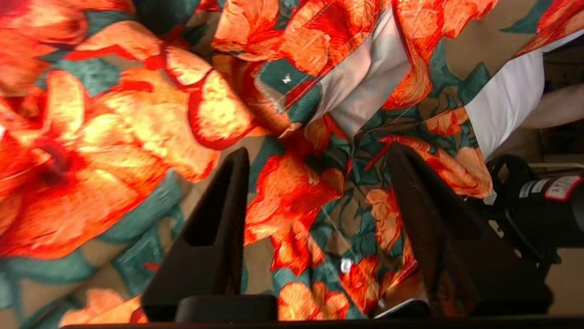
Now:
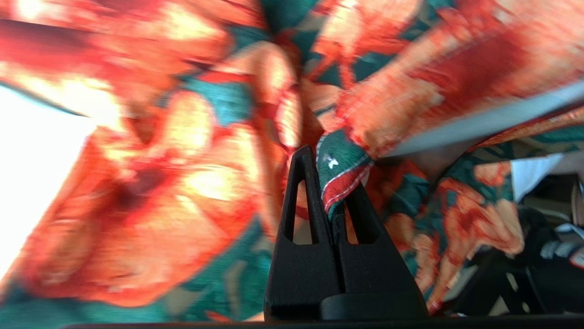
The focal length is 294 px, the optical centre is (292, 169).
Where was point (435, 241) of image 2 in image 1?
[387, 194]
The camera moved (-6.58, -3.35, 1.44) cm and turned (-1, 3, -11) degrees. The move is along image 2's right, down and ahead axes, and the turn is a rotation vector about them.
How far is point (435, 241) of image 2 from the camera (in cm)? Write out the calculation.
Match in image 1: (387, 194)
Lens distortion: small
Corrected for the turn = (387, 194) rotated by (1, -3, 11) degrees = (364, 204)
Shift in x = 364 - 435 = -71 px
Pixels from centre = 364 - 292 = 72 px
Depth = (focal length * move right - pixels from centre * move ahead) / shift = (294 * (-6.58) - 72 * 1.44) / (-71) = (-1934.52 - 103.68) / (-71) = -2038.2 / (-71) = 28.7 cm
